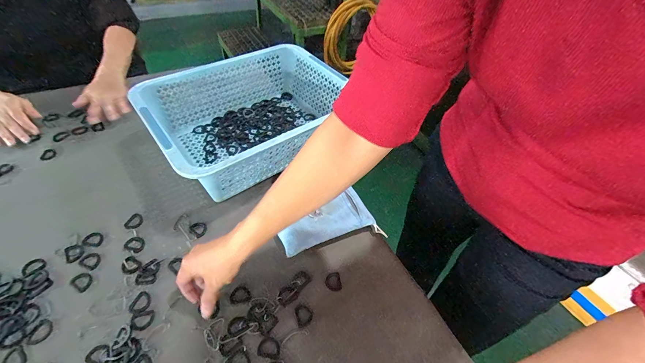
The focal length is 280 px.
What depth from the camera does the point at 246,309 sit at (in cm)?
40.9

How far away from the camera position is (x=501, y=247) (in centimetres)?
48.7

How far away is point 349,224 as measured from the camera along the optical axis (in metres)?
0.492

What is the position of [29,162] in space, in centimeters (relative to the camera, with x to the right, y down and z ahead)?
(-56.3, -3.6, 54.6)

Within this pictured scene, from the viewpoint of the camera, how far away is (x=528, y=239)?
15.05 inches

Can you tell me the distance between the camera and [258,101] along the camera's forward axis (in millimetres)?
733

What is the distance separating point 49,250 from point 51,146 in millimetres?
257

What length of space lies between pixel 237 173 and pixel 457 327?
0.445m

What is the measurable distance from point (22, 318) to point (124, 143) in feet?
1.136

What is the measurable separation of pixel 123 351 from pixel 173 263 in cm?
12.3

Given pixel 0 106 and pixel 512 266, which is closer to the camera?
pixel 512 266

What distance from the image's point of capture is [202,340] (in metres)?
0.380

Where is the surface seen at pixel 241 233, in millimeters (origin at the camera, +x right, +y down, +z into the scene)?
(-100, 64, 353)

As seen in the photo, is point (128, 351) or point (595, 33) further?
point (128, 351)

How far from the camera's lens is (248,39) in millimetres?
2007

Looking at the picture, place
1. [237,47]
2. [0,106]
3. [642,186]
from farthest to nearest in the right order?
[237,47]
[0,106]
[642,186]

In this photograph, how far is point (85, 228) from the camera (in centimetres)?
47.1

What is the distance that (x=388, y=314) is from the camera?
426mm

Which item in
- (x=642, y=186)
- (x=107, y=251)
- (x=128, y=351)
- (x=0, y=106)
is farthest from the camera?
(x=0, y=106)

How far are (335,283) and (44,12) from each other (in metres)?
0.871

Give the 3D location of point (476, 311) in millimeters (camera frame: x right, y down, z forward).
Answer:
(252, 214, 467)

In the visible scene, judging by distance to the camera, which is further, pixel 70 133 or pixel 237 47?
pixel 237 47

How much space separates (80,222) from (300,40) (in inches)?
50.72
